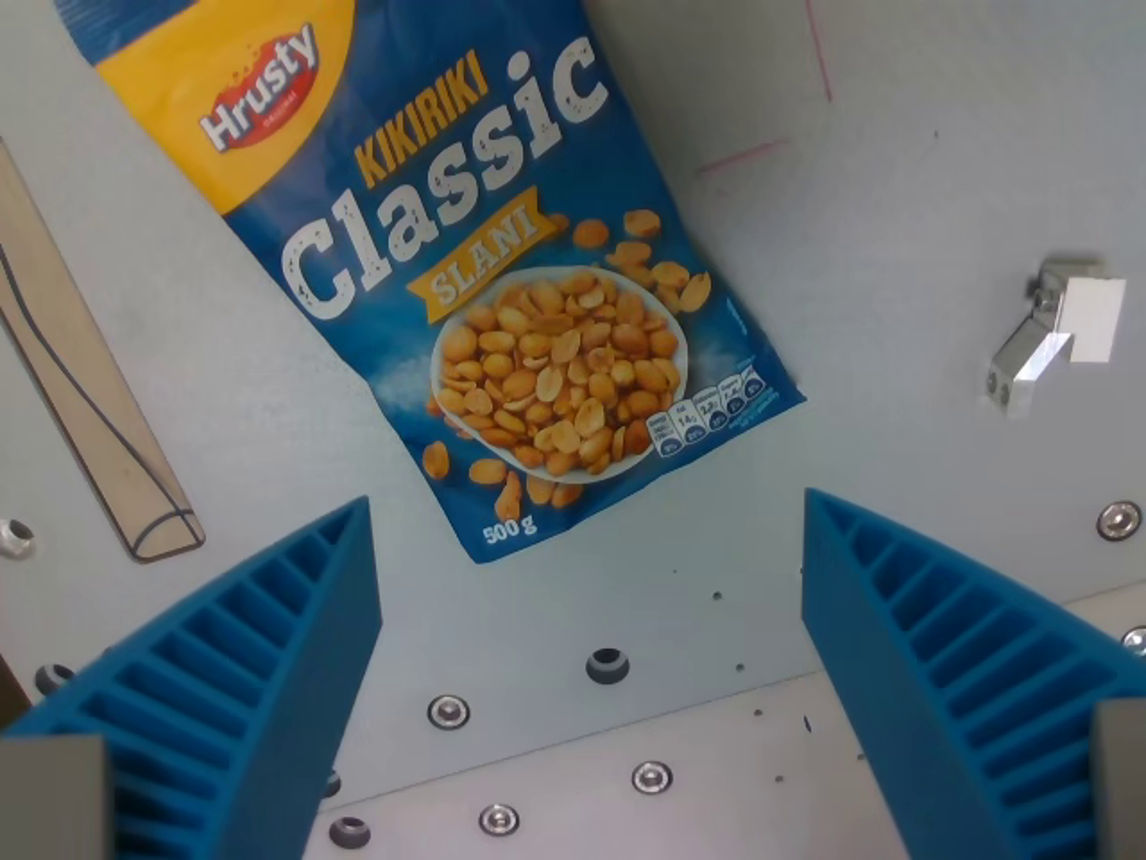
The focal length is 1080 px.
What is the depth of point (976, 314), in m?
0.40
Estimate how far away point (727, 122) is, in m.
0.37
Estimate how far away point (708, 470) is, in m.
0.42
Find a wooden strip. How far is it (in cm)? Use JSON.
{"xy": [81, 386], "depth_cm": 40.4}
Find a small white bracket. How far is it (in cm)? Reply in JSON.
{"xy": [1053, 332], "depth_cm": 38.3}
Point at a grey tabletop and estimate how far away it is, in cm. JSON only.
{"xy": [896, 215], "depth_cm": 38.4}
